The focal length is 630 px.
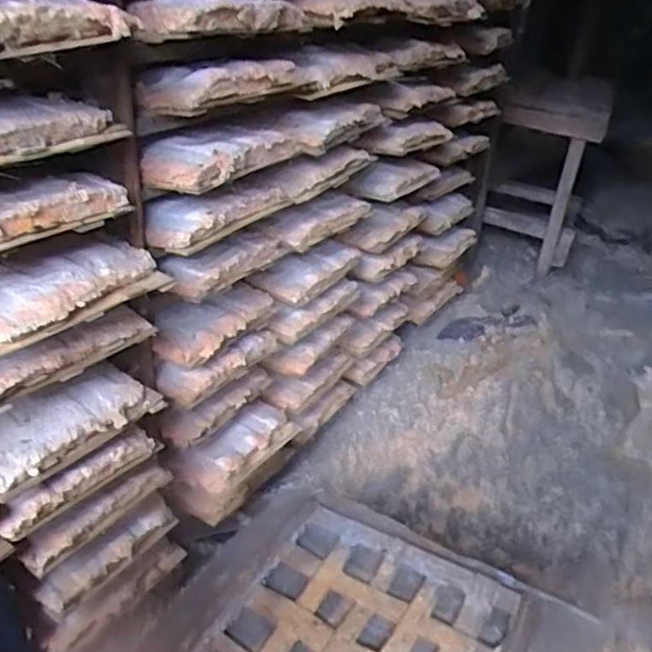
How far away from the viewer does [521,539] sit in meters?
1.108

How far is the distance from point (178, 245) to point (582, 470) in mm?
938

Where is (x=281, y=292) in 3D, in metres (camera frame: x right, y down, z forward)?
(-0.072, -0.053, 1.001)

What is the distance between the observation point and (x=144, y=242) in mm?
730

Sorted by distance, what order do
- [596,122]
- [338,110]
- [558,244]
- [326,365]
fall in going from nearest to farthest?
[338,110] → [326,365] → [596,122] → [558,244]

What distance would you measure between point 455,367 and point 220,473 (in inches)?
29.42

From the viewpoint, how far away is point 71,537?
0.737 meters

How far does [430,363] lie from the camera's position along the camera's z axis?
1525mm

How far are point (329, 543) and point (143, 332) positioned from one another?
35.2 centimetres

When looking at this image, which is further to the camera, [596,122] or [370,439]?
[596,122]

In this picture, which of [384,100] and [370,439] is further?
[370,439]

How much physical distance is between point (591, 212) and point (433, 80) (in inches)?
59.09

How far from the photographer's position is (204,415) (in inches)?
36.96

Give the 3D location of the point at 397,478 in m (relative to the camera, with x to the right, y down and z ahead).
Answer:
(0.136, 0.294, 1.208)

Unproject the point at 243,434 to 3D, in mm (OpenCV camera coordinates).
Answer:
(-135, 179, 1017)

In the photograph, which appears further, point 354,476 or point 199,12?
point 354,476

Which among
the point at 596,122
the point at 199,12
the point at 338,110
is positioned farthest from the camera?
the point at 596,122

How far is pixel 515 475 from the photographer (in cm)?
123.9

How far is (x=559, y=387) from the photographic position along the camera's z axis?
151.1 cm

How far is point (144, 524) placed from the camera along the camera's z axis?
0.853m

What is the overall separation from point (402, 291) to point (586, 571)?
0.606m

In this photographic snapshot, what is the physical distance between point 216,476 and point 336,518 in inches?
8.98

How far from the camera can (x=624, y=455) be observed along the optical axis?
131.6 cm
